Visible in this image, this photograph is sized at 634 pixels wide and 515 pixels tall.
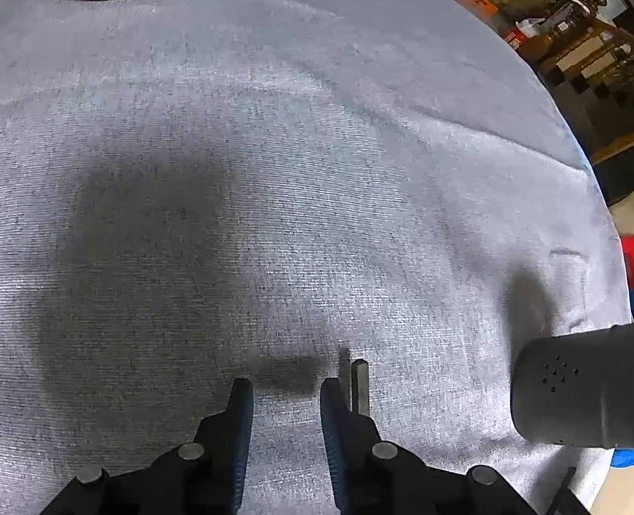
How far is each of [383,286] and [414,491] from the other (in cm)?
11.6

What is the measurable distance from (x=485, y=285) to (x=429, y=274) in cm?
5.2

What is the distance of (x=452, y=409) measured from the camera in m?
0.165

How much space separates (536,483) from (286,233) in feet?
0.895

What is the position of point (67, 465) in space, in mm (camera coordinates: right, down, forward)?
(-101, 82, 88)

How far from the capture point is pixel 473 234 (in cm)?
21.1

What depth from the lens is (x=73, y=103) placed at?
0.136 m

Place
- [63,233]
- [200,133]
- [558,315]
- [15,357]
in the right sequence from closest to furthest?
[15,357], [63,233], [200,133], [558,315]

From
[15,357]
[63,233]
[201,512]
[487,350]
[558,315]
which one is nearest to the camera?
[201,512]

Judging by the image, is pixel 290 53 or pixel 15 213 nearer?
pixel 15 213

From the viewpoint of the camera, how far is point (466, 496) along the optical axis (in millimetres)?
59

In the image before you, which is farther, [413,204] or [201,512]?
[413,204]

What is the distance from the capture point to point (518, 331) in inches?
8.10

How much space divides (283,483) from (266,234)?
11.3cm

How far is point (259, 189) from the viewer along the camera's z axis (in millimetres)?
160

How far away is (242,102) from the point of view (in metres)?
0.173

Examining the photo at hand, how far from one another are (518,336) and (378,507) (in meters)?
0.195

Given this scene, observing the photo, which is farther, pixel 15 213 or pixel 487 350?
pixel 487 350

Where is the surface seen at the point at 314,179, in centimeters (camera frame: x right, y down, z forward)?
(-0.1, -4.1, 17.3)

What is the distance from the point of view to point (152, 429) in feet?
0.356

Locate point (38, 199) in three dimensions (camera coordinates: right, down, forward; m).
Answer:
(-0.129, -0.033, 0.116)

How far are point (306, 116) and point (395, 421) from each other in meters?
0.173

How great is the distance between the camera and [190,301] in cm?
13.1
